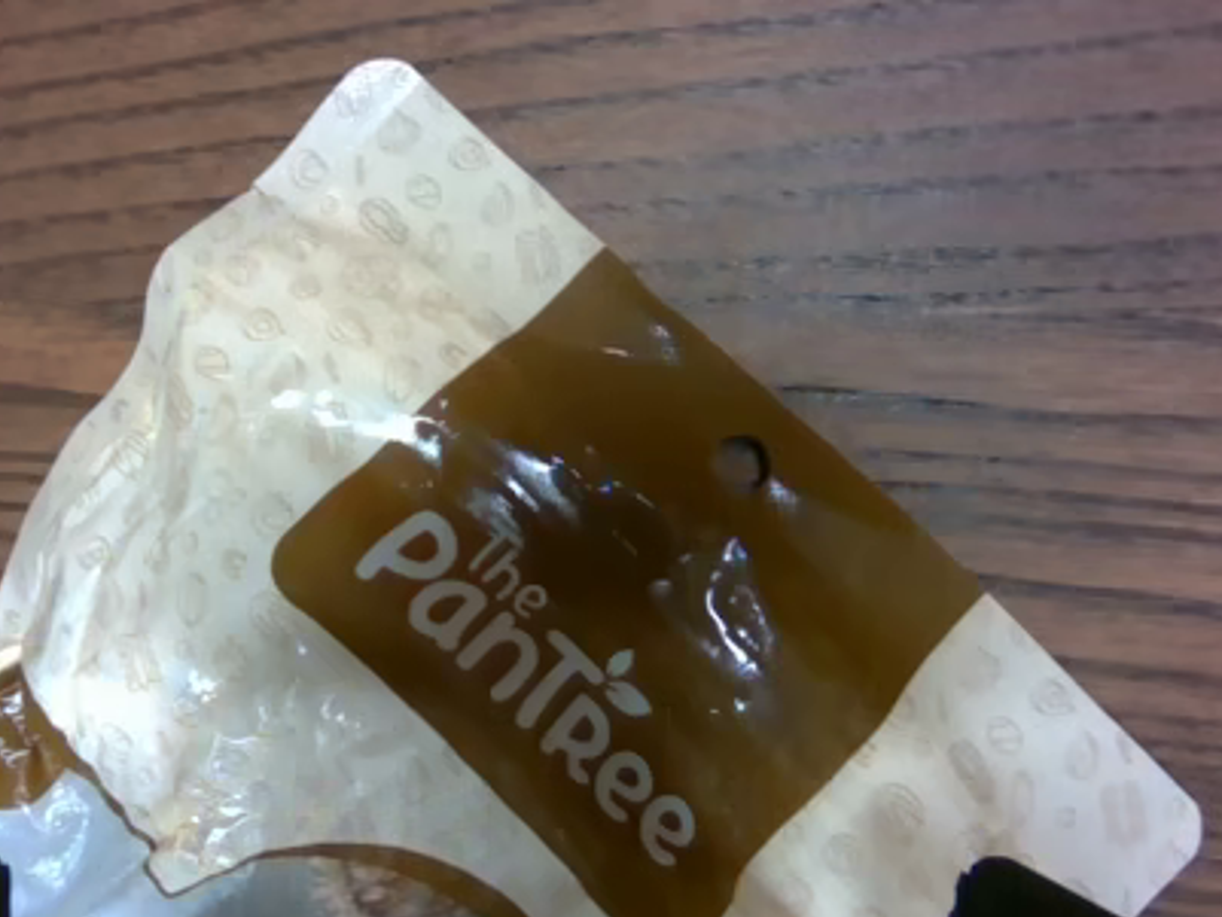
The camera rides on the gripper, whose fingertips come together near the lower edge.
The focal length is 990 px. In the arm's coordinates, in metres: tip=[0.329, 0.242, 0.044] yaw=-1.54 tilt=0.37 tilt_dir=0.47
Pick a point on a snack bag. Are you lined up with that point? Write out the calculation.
Snack bag: pixel (486, 729)
Spot straight below the gripper: (532, 766)
Gap right in the image ≈ -0.006 m
Gap up in the image ≈ 0.005 m
Image right, in the arm's axes = (cos(yaw), sin(yaw)) = (cos(-1.54), sin(-1.54)) = (0.031, -1.000)
Image up, in the arm's axes = (-sin(yaw), cos(yaw)) = (1.000, 0.031)
Move = gap right × image right + gap up × image up = -0.006 × (0.031, -1.000) + 0.005 × (1.000, 0.031) = (0.005, 0.006) m
Target = tip + move = (0.329, 0.242) + (0.005, 0.006) = (0.334, 0.248) m
Length of the move = √(0.005² + 0.006²) = 0.008 m
Lined up (within 0.02 m)? 0.008 < 0.02, so yes
